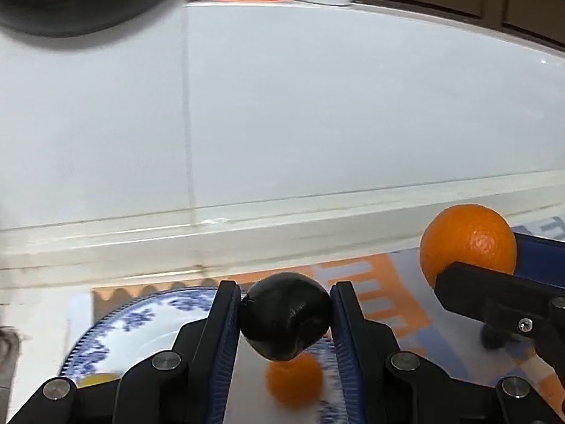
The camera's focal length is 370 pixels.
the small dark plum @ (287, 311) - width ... 29mm.
